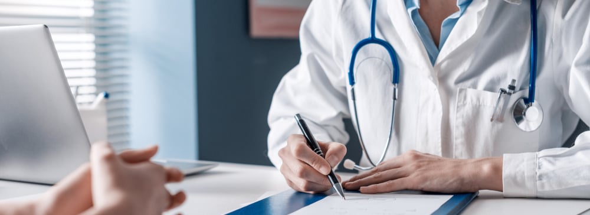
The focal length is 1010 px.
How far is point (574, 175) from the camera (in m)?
1.34
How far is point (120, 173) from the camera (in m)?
0.97
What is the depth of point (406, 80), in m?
1.62
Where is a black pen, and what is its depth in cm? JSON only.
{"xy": [319, 152], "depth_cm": 139.3}
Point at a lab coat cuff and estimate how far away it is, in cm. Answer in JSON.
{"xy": [520, 175], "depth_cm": 134.2}
